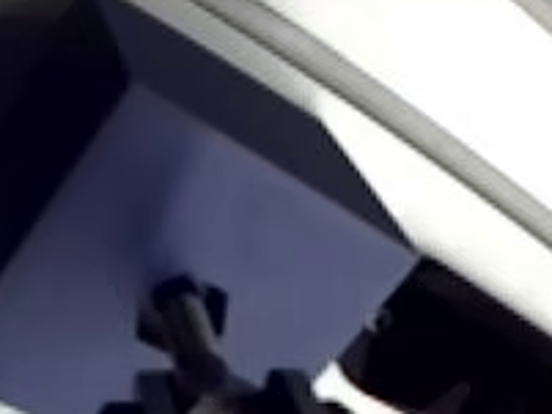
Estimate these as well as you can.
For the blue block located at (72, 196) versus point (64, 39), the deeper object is point (64, 39).
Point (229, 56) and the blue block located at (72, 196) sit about 8.5 cm from each other.
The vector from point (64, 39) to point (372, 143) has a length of 9.5 cm.
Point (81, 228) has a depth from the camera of 20.0 cm.
